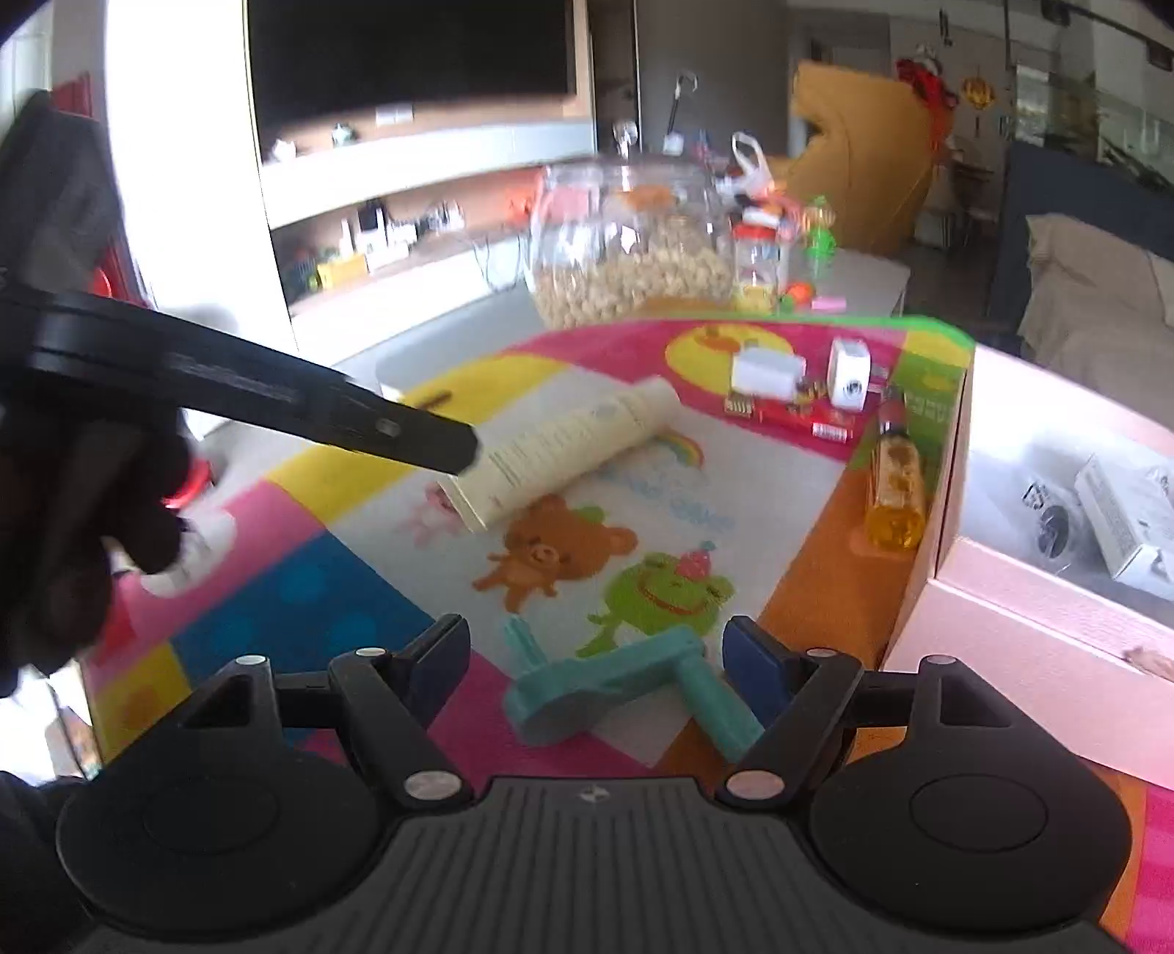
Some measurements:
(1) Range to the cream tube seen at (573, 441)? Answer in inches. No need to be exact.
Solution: 11 inches
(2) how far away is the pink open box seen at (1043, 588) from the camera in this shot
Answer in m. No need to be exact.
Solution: 0.12 meters
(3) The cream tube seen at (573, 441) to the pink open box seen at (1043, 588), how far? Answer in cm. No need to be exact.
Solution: 21 centimeters
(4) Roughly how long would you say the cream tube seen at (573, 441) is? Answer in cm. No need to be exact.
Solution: 13 centimeters
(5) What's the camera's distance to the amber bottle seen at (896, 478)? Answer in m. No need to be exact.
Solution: 0.23 meters
